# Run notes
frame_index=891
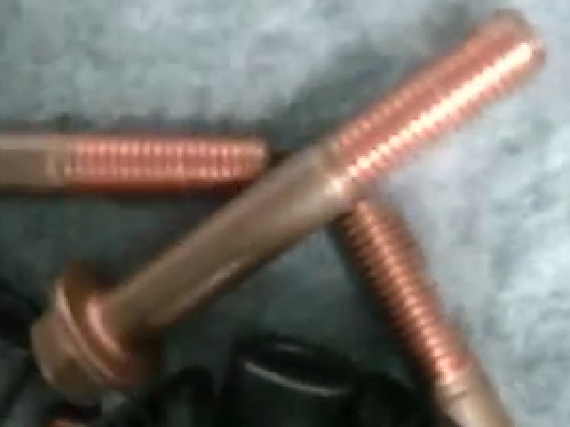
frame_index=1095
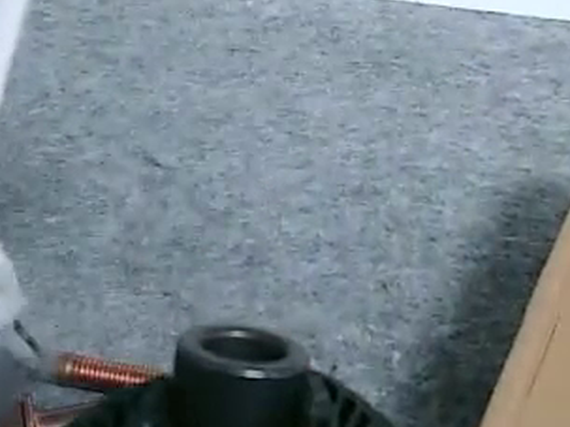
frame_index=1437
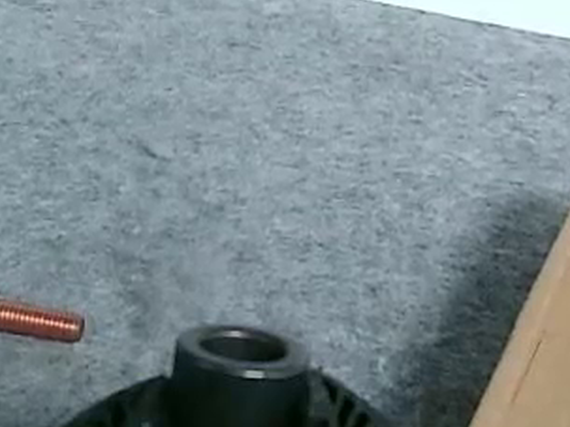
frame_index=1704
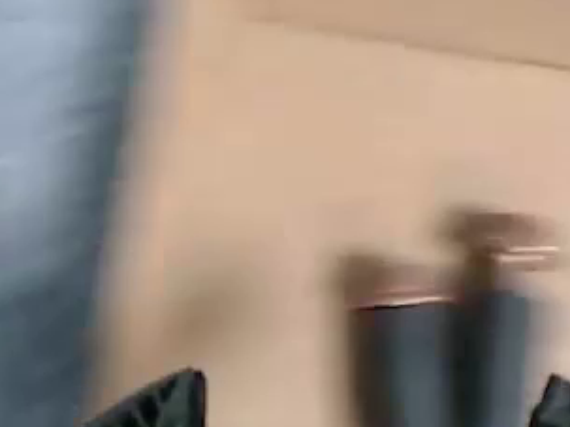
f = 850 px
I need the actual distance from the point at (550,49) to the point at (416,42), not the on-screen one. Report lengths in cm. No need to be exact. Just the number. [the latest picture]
3

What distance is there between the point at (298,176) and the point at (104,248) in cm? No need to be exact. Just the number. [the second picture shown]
8

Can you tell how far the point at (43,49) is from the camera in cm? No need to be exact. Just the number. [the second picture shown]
40

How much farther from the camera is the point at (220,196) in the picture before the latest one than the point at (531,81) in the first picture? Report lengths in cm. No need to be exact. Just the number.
20

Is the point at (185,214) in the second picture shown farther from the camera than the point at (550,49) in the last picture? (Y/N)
Y

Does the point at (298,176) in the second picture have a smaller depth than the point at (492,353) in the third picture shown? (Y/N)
N

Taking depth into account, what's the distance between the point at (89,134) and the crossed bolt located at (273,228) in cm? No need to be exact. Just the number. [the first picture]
3

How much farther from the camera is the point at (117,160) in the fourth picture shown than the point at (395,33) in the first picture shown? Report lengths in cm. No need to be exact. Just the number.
10

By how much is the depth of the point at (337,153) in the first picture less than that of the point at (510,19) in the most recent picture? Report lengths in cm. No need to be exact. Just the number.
10

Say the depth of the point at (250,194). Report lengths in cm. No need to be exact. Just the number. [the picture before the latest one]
32

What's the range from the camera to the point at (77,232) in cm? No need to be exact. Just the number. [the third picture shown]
30

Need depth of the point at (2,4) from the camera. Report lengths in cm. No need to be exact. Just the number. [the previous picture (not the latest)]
41

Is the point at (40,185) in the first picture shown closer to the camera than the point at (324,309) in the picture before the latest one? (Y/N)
Y

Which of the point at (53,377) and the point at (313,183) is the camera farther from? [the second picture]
point at (313,183)

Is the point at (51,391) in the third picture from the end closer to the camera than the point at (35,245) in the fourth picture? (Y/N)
N

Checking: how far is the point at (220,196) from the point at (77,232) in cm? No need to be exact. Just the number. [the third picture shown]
5

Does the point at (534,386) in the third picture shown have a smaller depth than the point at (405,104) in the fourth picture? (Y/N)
N

